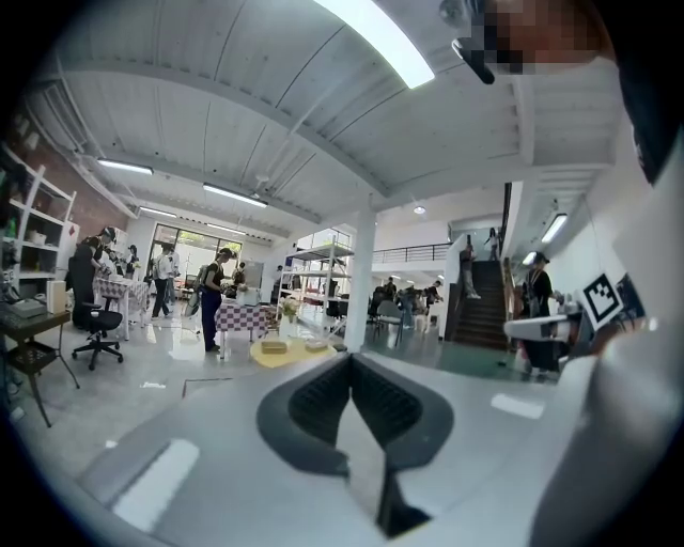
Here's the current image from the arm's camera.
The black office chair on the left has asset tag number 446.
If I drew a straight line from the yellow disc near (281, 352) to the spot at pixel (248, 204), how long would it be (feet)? I'd say 12.3 ft.
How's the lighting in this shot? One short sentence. The room is brightly lit by ceiling strip lights and windows, with dark vignetting around the edges.
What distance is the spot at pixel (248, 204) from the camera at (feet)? The spot at pixel (248, 204) sits about 11.0 ft away.
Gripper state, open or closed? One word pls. Open
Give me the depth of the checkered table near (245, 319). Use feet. The checkered table near (245, 319) sits about 6.5 ft away.
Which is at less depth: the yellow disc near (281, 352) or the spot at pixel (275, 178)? Should be the yellow disc near (281, 352).
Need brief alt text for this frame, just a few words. Wrist-camera view of a busy workshop
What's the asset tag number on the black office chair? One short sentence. The black office chair's asset tag number is 446.
